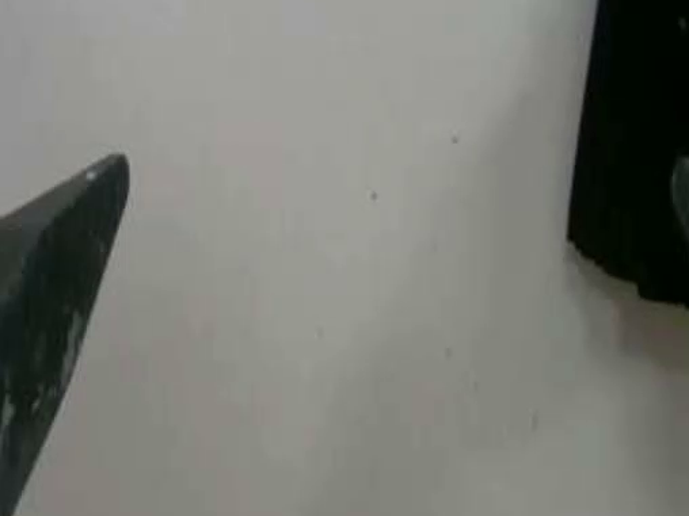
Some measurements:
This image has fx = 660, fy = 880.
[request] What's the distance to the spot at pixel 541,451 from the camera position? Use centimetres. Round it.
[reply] 56 cm
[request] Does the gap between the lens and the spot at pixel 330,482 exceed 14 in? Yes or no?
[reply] yes
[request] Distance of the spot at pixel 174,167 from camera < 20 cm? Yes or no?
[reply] no
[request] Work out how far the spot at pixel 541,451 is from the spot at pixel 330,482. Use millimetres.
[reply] 182 mm
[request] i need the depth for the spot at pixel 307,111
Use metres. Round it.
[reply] 0.53 m
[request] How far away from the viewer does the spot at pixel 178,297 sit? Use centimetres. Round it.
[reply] 58 cm
